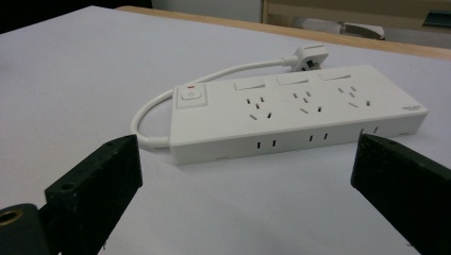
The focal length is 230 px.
1. length the strip at (298,114) please
1. 25.6 centimetres
2. 39.2 centimetres
1
2. Tell me how far into the scene the strip at (298,114) sits, measured from the camera.
1. 54.0 centimetres
2. 38.4 centimetres
3. 19.4 centimetres
4. 27.3 centimetres
3
